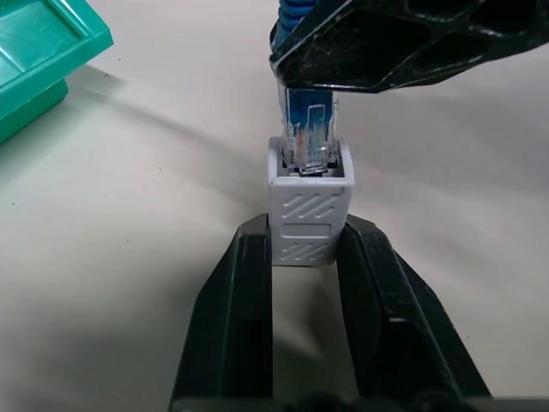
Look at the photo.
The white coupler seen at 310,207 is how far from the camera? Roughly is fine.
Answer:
about 0.08m
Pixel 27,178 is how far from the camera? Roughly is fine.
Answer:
about 0.12m
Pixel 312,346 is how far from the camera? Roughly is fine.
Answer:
about 0.09m
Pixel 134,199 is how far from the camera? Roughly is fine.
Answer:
about 0.12m
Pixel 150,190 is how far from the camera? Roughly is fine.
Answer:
about 0.12m
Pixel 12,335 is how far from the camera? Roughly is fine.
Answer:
about 0.09m
